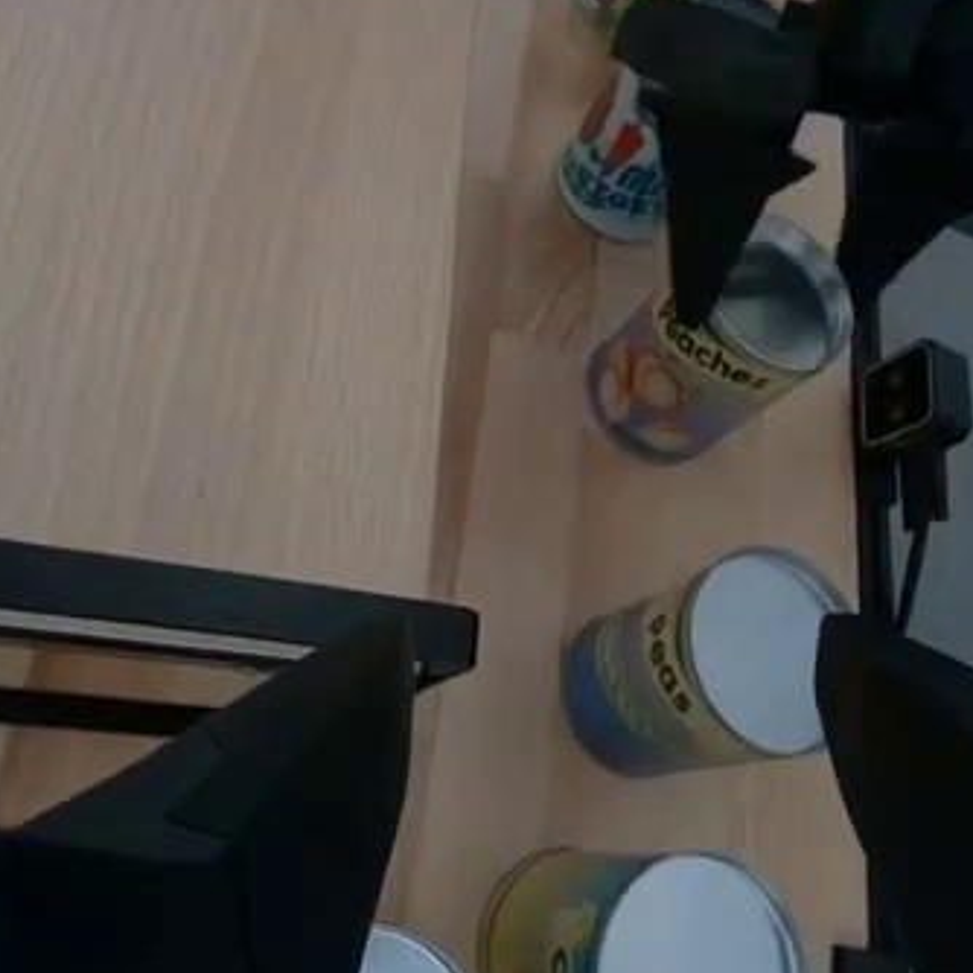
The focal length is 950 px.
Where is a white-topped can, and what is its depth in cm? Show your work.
Position in the image: (688, 671)
Edge pixels: (694, 577), (720, 764)
Size in pixels = √((720 − 694)² + (764 − 577)²) = 189 px
Real size ≈ 6.2 cm
Distance = focal length × real size / size in pixels = 950 × 6.2 / 189 = 31.2 cm
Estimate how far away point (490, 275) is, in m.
0.425
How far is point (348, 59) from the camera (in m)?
0.250
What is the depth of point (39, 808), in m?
0.294
